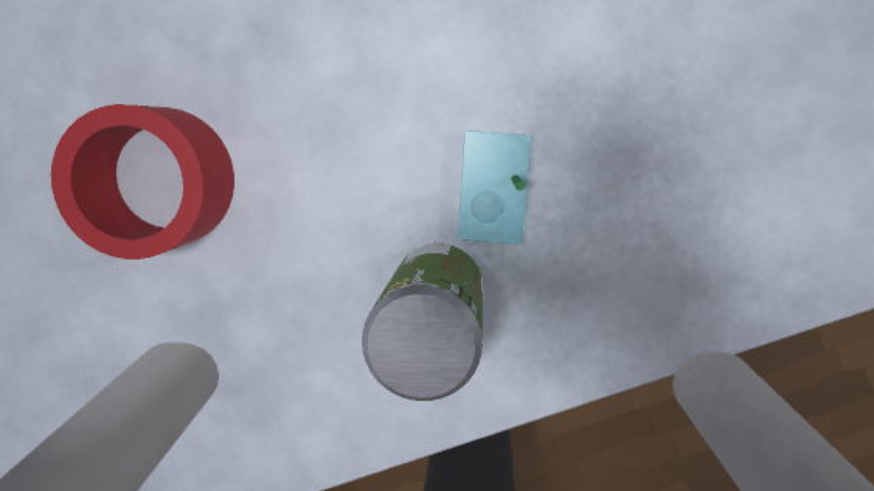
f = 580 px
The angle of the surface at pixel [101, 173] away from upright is 0 deg.
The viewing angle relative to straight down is 12 deg.
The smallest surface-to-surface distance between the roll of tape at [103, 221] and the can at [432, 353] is 13.4 centimetres.
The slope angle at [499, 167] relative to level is 0 deg.
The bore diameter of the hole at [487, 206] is 2.3 centimetres.
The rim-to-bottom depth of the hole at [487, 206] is 0.6 centimetres.
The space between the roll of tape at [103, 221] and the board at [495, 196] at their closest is 16.8 centimetres.
